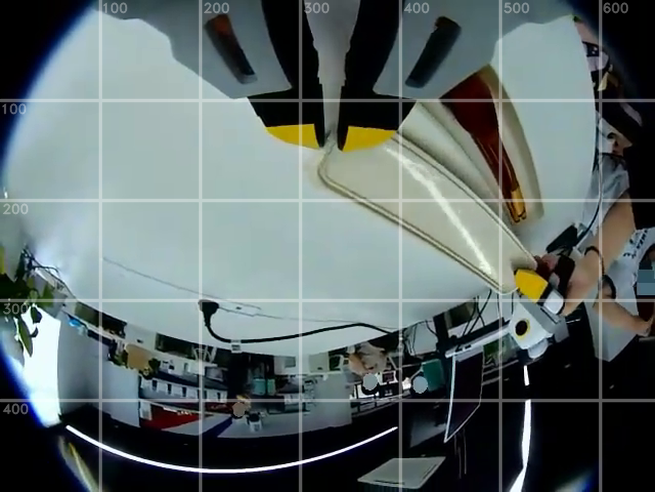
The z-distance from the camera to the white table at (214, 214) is 6 inches.
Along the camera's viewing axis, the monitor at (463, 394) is 16 inches out.
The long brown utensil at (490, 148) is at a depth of 4 inches.
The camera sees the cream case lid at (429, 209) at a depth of 6 inches.
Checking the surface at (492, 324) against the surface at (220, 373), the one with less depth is the surface at (492, 324).
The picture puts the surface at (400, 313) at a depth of 17 inches.
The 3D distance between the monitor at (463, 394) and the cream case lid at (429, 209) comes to 22 inches.
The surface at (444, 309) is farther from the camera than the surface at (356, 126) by 16 inches.
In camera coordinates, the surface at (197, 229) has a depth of 7 inches.
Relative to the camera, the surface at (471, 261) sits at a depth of 7 inches.
